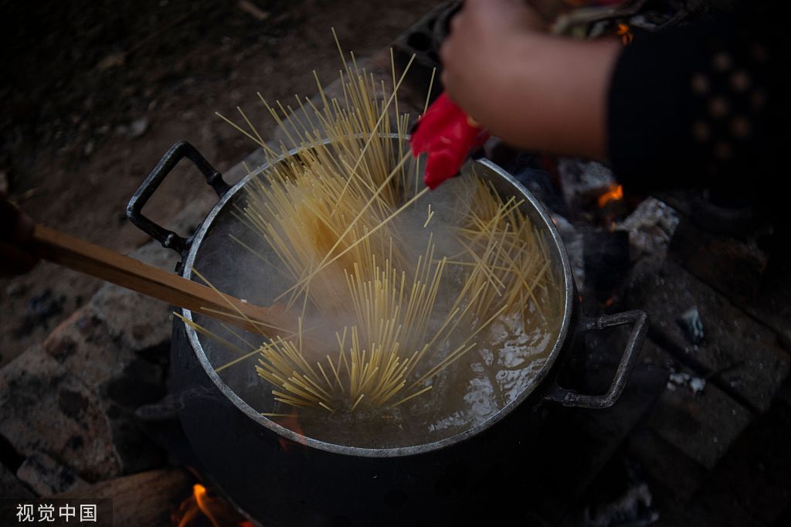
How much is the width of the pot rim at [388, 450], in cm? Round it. About 34 cm.
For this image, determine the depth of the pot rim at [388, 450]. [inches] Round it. About 27 in.
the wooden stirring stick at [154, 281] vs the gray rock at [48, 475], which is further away The gray rock.
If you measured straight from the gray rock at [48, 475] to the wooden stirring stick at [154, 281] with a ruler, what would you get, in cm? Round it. About 47 cm.
